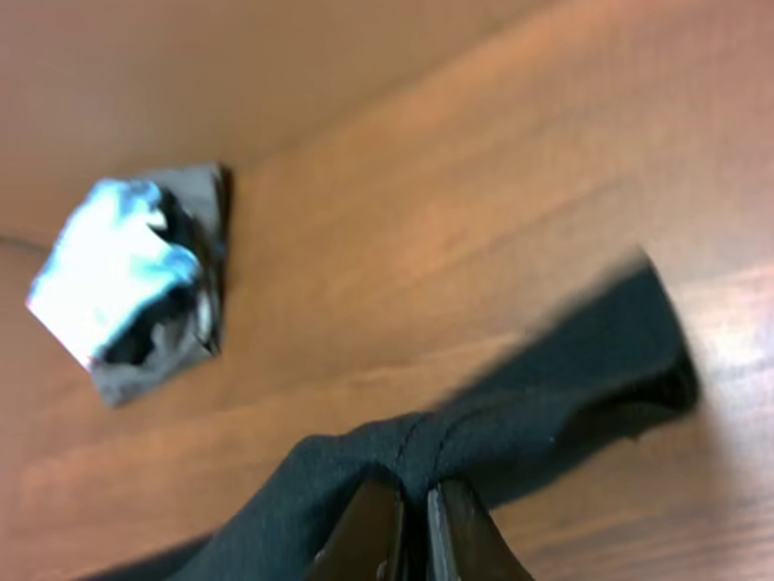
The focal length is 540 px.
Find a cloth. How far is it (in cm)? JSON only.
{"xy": [125, 295], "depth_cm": 67.4}
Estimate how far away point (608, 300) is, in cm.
46.1
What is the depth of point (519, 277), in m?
0.517
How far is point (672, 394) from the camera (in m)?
0.409
